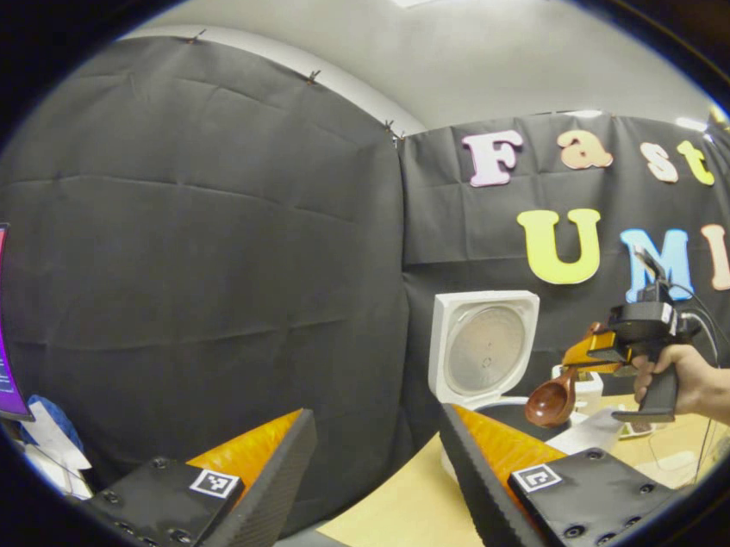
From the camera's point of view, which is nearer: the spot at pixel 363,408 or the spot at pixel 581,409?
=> spot at pixel 581,409
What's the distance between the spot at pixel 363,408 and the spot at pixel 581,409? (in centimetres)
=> 81.1
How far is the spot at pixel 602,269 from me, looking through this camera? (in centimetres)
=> 74.5
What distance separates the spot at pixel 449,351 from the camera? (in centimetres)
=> 48.1
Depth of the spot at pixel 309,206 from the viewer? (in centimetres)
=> 88.3
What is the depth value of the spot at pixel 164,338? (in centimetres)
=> 49.4
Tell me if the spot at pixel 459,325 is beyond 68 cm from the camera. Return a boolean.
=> false
